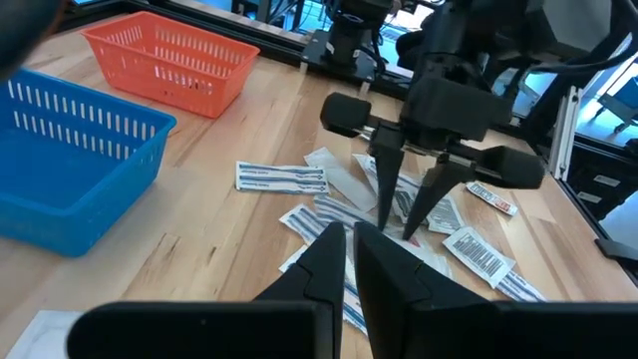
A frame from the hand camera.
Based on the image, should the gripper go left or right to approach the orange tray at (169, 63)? left
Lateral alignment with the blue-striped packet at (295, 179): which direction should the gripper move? left
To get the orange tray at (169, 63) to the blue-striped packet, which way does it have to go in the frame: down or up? down
